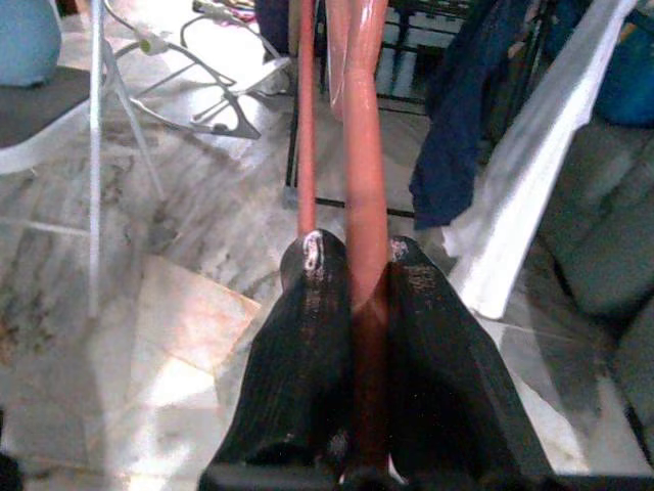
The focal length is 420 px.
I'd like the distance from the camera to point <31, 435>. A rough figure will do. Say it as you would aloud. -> Seventy-two centimetres
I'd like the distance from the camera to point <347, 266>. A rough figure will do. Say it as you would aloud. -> Eight centimetres
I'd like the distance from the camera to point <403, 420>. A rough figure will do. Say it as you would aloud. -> Seven centimetres
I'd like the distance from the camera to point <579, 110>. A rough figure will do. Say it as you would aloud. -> Fifty-five centimetres
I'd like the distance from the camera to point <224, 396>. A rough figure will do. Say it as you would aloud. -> Eighty centimetres
